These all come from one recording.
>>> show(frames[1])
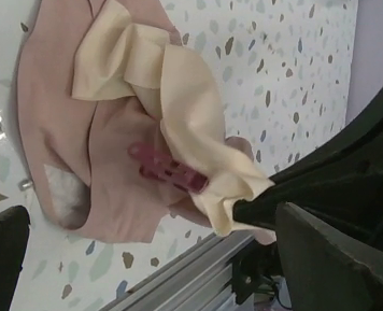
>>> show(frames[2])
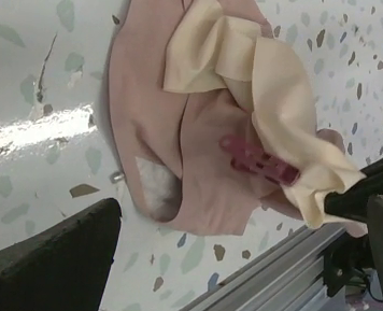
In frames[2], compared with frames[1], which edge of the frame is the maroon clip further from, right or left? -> left
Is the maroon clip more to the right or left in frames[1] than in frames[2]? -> left
